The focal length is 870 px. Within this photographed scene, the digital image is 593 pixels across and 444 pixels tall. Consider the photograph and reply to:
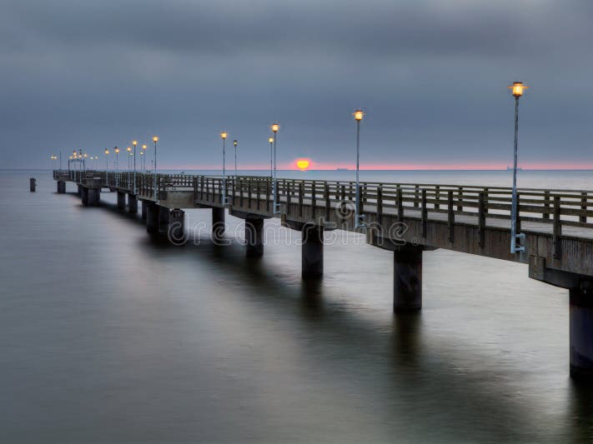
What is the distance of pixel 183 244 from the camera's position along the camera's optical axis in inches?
2377

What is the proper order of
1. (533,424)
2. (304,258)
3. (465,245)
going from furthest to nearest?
(304,258)
(465,245)
(533,424)

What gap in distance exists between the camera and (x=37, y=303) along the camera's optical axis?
3571 centimetres

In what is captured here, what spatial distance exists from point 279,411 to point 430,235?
8.54 meters

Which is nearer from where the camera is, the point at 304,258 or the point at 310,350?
the point at 310,350

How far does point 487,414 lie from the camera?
66.1ft

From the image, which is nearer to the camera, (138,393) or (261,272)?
(138,393)

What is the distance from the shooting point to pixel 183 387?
22475mm

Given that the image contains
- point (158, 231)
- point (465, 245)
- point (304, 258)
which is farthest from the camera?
point (158, 231)

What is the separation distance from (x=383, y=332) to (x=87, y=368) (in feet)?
33.2

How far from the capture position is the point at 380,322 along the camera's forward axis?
3134 centimetres

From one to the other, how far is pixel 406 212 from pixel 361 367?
945cm

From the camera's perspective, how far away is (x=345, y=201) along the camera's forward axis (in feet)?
110

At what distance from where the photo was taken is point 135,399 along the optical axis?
21.3 meters

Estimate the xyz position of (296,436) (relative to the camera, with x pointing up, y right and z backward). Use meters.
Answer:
(-4.68, 0.00, -18.83)

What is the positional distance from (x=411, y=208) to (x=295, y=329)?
19.2 feet

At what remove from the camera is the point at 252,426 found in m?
19.4

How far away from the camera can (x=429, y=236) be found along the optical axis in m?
26.6

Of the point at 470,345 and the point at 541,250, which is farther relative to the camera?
the point at 470,345

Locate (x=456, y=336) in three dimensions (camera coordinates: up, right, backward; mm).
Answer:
(-3825, 5322, -28799)

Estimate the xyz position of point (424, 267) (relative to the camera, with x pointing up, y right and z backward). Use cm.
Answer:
(-256, 713, -4843)

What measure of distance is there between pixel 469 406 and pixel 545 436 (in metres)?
2.36

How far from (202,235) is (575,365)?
162ft
